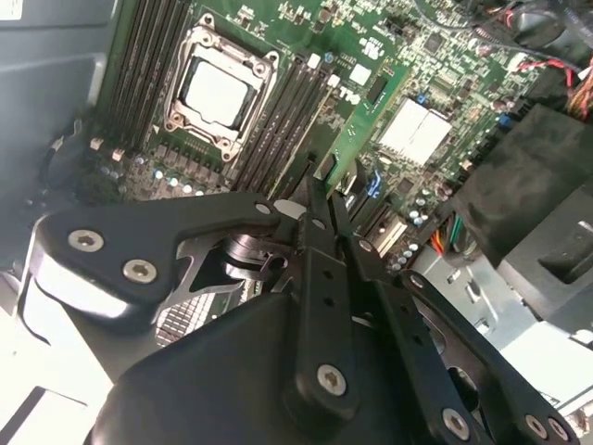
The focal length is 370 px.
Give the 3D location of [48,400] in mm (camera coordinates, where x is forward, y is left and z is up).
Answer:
(1422, 966, -710)

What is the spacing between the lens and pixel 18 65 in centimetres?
21.3

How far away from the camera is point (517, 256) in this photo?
0.221 meters

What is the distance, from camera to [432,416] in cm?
6.5

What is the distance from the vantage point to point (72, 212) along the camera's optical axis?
0.254 feet

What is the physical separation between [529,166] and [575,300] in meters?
0.090

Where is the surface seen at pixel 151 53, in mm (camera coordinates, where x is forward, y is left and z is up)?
(290, 115, 133)

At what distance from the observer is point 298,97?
298 millimetres

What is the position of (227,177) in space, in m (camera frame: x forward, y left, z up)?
(0.342, 0.063, 0.039)

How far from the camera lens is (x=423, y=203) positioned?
13.26 inches

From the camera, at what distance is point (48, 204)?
30.4cm

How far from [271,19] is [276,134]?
88 millimetres

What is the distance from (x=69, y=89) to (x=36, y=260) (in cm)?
26.3

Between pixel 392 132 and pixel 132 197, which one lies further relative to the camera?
pixel 132 197

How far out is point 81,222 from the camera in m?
0.076

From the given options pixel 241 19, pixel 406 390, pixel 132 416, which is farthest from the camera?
pixel 241 19

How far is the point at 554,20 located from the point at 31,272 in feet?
1.104

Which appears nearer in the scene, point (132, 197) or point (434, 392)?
point (434, 392)

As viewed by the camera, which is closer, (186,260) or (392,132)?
(186,260)

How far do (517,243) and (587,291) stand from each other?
43 millimetres

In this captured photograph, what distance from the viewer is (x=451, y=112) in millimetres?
294

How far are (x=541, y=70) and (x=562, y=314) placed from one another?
0.187 m

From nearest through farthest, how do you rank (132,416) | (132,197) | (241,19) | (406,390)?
1. (132,416)
2. (406,390)
3. (241,19)
4. (132,197)
